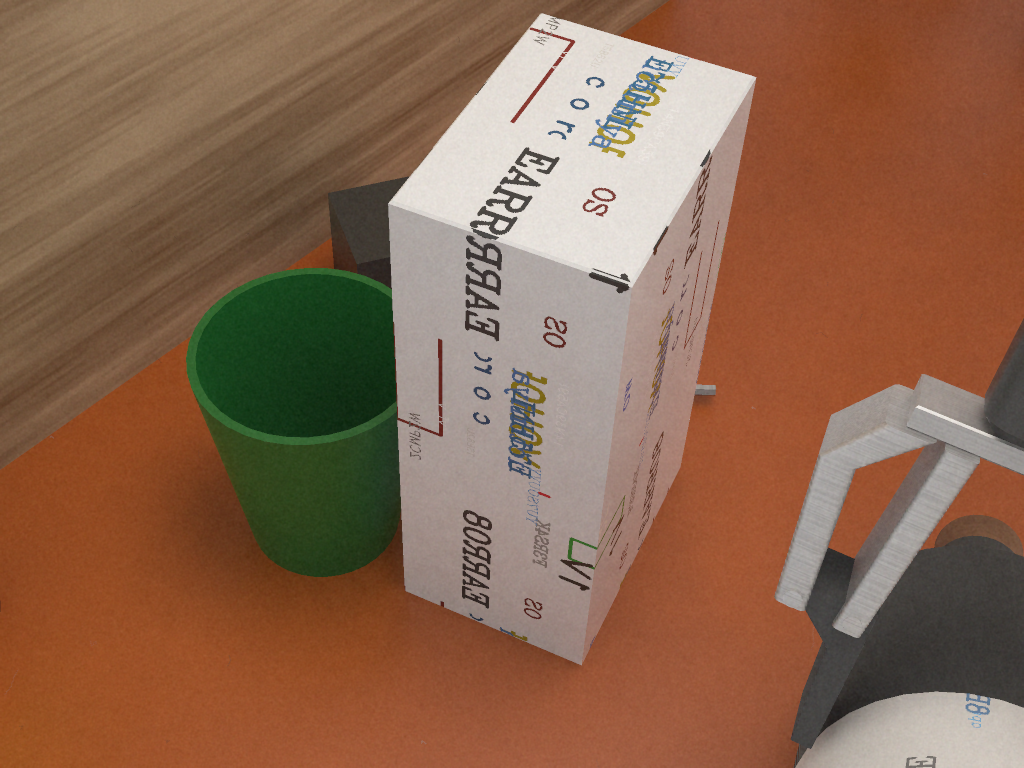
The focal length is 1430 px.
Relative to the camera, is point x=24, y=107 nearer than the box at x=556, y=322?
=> No.
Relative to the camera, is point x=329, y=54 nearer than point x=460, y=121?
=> No.
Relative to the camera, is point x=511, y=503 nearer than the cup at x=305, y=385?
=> Yes.
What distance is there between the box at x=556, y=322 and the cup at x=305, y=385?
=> Around 16.7 centimetres.
